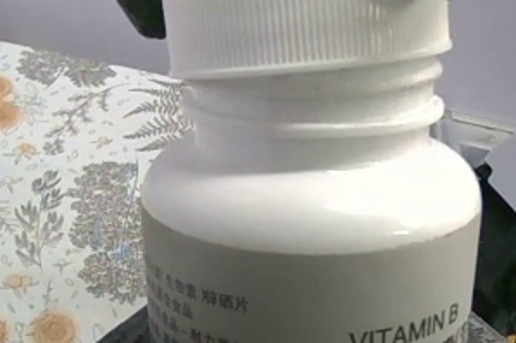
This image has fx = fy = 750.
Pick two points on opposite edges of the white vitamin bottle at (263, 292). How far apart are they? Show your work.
Real size ≈ 4.7 cm
Edge pixels: (146, 301), (474, 278)
Size in pixels = √((474 - 146)² + (301 - 278)²) = 329 px
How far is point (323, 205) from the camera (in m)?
0.09
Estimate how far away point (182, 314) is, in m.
0.10
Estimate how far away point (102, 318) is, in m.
0.52
